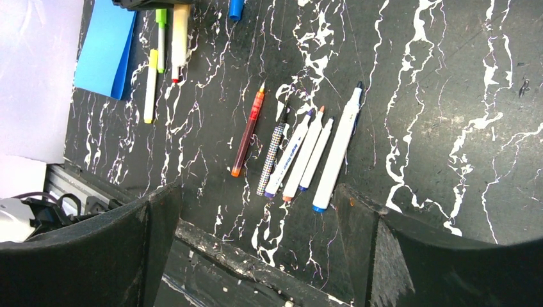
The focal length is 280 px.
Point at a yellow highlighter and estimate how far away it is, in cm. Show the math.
Location: (153, 54)
Edges: (148, 123), (154, 49)
Span in the image = √((154 - 148)² + (123 - 49)²) = 74 px
Physical span ≈ 12.3 cm
Depth = focal length · physical span / span in the image = 280 · 12.3 / 74 = 46.5 cm
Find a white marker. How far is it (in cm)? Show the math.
Location: (338, 149)
Edges: (317, 212), (361, 82)
Span in the image = √((361 - 317)² + (212 - 82)²) = 137 px
Physical span ≈ 13.8 cm
Depth = focal length · physical span / span in the image = 280 · 13.8 / 137 = 28.2 cm
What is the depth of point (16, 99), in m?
0.600
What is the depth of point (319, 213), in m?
0.301
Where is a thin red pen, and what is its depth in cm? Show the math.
Location: (257, 105)
Edges: (234, 176), (264, 83)
Span in the image = √((264 - 234)² + (176 - 83)²) = 98 px
Physical span ≈ 12.3 cm
Depth = focal length · physical span / span in the image = 280 · 12.3 / 98 = 35.1 cm
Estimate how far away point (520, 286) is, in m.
0.045
